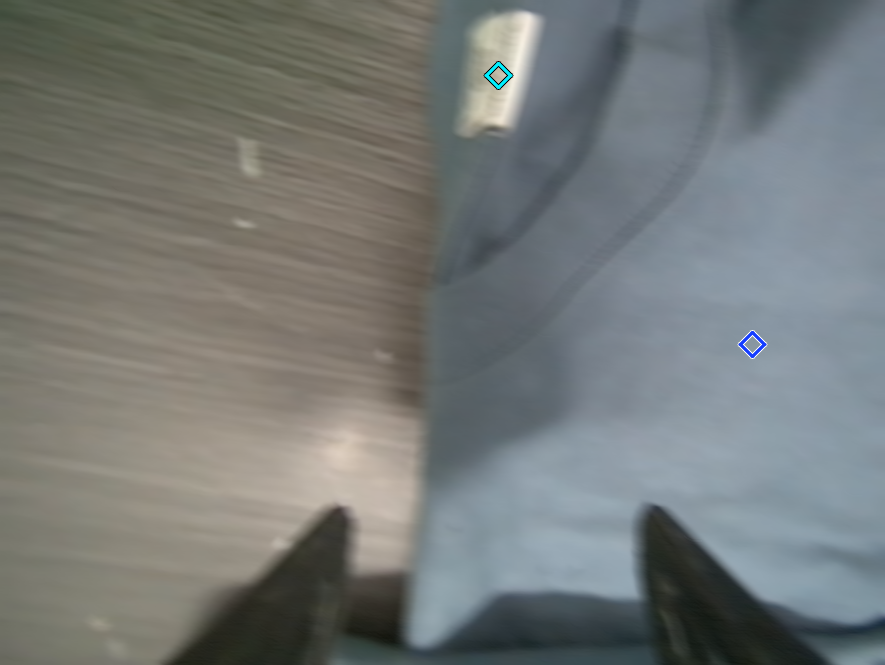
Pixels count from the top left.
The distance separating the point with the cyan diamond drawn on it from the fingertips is eleven centimetres.
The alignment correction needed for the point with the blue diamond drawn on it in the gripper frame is eight centimetres right and three centimetres up.
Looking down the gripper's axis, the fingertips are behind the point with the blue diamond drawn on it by three centimetres.
